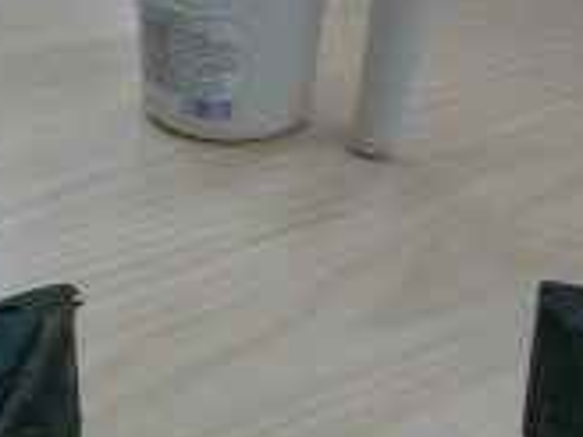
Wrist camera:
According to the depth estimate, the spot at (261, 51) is 0.27 metres from the camera.
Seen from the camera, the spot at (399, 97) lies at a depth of 0.28 metres.
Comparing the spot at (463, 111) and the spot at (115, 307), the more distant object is the spot at (463, 111).
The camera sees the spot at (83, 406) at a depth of 0.17 metres.
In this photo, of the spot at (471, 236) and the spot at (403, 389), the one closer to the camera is the spot at (403, 389).
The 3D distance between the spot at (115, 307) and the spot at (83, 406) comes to 0.04 metres.
